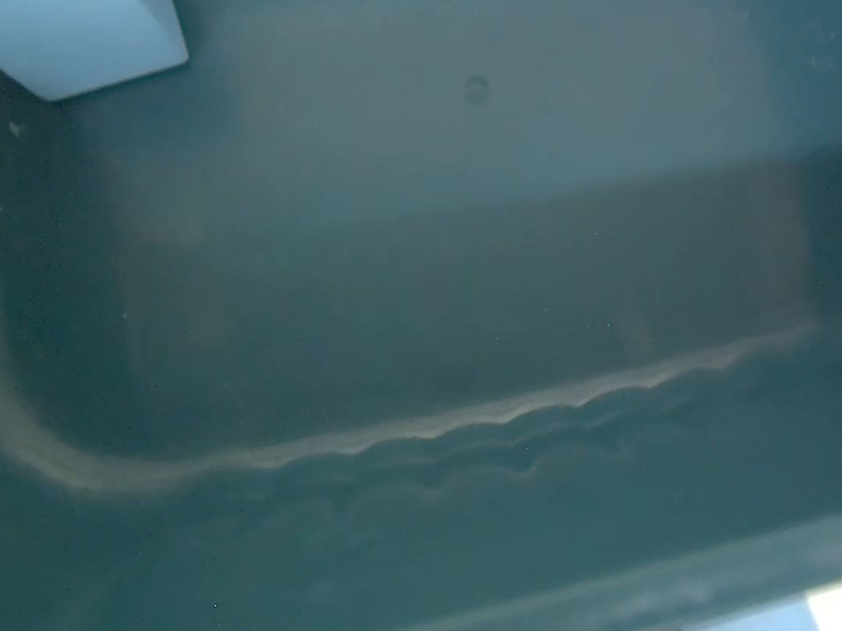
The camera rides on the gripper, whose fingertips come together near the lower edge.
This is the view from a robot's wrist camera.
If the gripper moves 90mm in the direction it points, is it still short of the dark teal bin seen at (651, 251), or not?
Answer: no
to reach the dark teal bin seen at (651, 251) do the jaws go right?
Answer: yes
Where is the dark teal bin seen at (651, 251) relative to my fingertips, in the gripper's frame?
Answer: right by 35mm, up by 50mm, forward by 47mm
